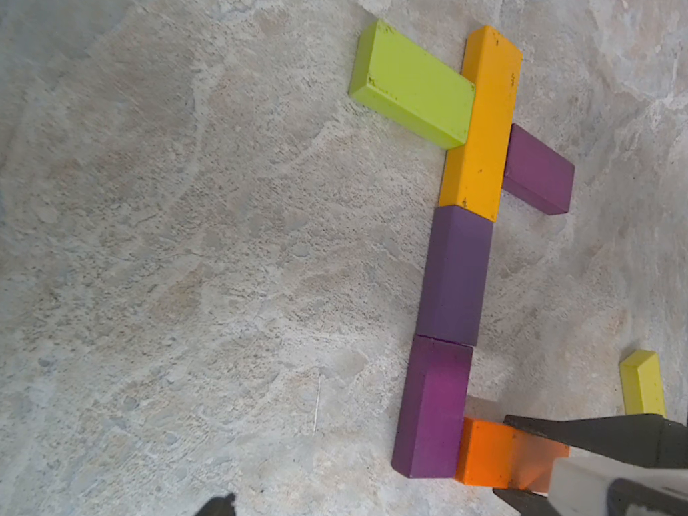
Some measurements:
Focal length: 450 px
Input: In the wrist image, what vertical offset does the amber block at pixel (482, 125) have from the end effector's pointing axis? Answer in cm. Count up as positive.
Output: 4.4
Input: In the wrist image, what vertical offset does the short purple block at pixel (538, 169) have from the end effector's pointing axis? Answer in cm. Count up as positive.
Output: 1.8
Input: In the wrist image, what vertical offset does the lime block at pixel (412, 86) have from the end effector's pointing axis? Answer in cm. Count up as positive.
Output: 6.3
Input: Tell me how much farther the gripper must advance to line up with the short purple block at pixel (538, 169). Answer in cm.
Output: 17.9
